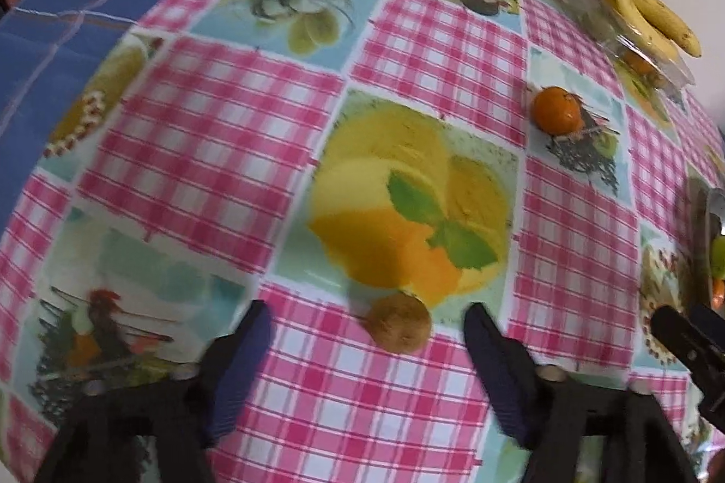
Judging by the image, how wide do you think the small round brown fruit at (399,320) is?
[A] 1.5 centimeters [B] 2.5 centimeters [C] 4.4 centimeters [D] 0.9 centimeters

[B] 2.5 centimeters

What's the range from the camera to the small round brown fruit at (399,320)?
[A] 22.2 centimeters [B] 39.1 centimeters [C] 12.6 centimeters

[C] 12.6 centimeters

